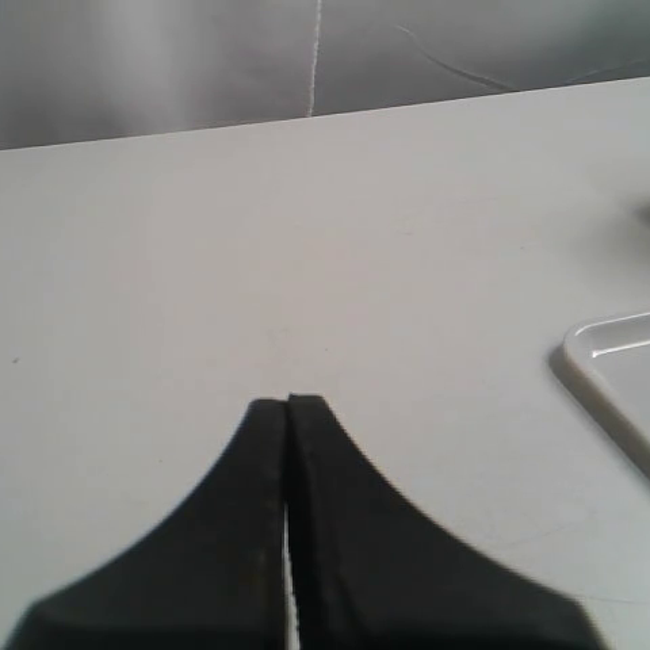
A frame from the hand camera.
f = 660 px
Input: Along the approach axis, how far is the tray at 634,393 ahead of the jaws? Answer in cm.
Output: 21.1 centimetres.
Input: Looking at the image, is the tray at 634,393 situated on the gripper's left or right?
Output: Right.
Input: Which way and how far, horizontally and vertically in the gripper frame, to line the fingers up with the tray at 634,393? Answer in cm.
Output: 18.4 centimetres right, 10.0 centimetres down.
